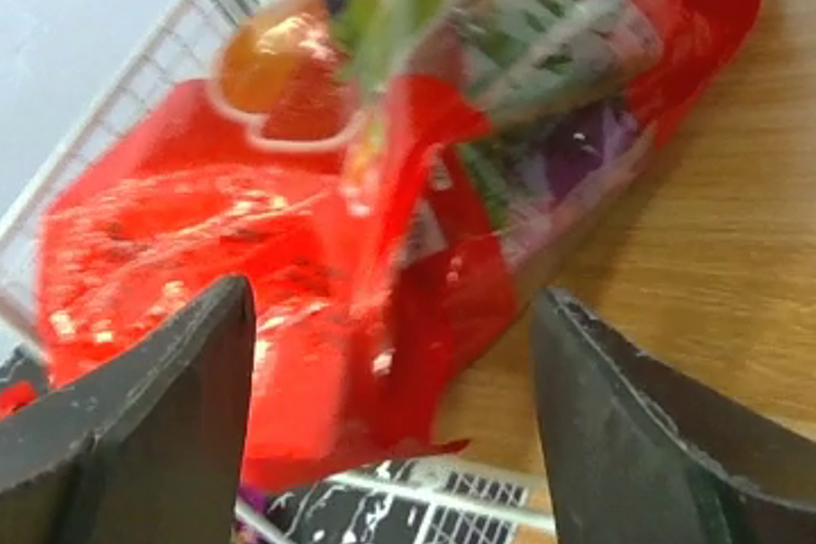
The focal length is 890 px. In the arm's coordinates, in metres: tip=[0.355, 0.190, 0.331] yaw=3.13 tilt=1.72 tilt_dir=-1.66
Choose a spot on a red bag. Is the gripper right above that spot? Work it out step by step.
Red bag: at (395, 139)
Going straight down, the gripper lands at: (383, 306)
Error right in the picture ≈ 0.009 m
Error up in the picture ≈ 0.029 m
Picture right, in the arm's axes = (cos(yaw), sin(yaw)) = (cos(3.13), sin(3.13)) = (-1.000, 0.012)
Picture up, in the arm's axes = (-sin(yaw), cos(yaw)) = (-0.012, -1.000)
Move = error right · picture right + error up · picture up = 0.009 · (-1.000, 0.012) + 0.029 · (-0.012, -1.000) = (-0.009, -0.029) m
Target = tip + move = (0.355, 0.190) + (-0.009, -0.029) = (0.346, 0.161) m
Length of the move = √((-0.009)² + (-0.029)²) = 0.030 m
Lined up (within 0.02 m)? 0.030 ≥ 0.02, so no
